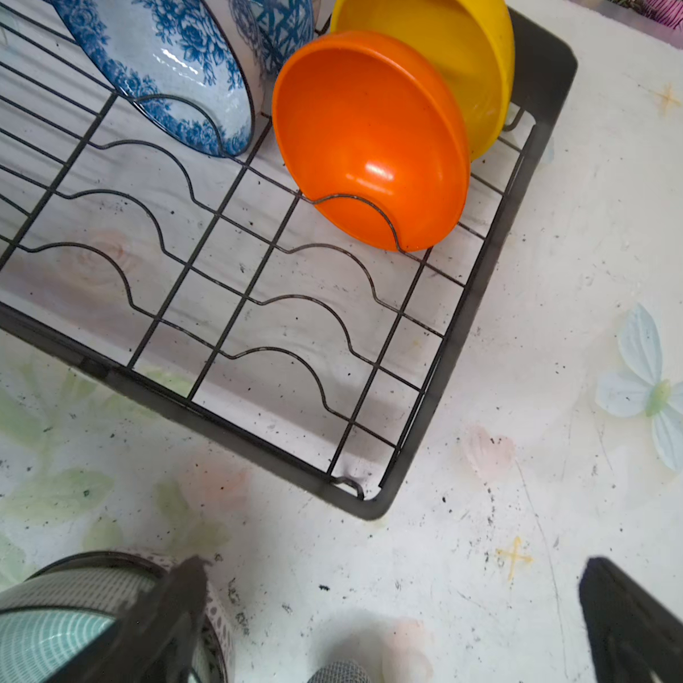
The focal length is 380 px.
The yellow bowl seen at (456, 41), left or right of the fingertips, and how much (mm)? No need to be exact. Return JSON. Positive means right.
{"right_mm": 37}

I need to know whether the orange bowl seen at (373, 141) is less than 110 millimeters from the hand's fingertips. Return JSON.
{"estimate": false}

Determine the displacement, expressed in the gripper frame, that brings the fingertips to the white-and-blue floral bowl seen at (167, 58). Measure in mm. No need to be exact. Return JSON. Count right and up and forward as positive.
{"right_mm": -139, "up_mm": 139, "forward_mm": 235}

How far does the hand need to go straight ahead to be even with the yellow bowl seen at (456, 41) (mm)? No need to be exact. Return JSON.
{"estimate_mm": 198}

How far should the fingers shift up or down, in the wrist frame, to be in line with the yellow bowl seen at (456, 41) (mm)? No need to be exact. Return JSON. Count up as positive.
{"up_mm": 140}

